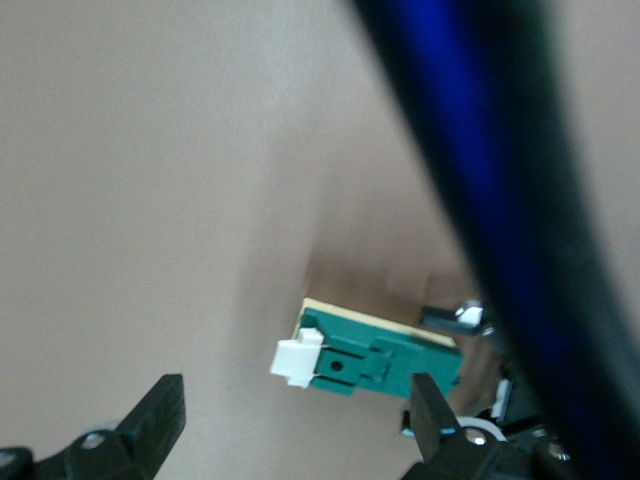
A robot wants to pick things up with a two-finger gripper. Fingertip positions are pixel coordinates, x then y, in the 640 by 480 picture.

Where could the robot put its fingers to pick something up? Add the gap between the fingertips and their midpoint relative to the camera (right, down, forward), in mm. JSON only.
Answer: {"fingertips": [[348, 397], [380, 298]], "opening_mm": 83, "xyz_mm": [30, 79, 283]}

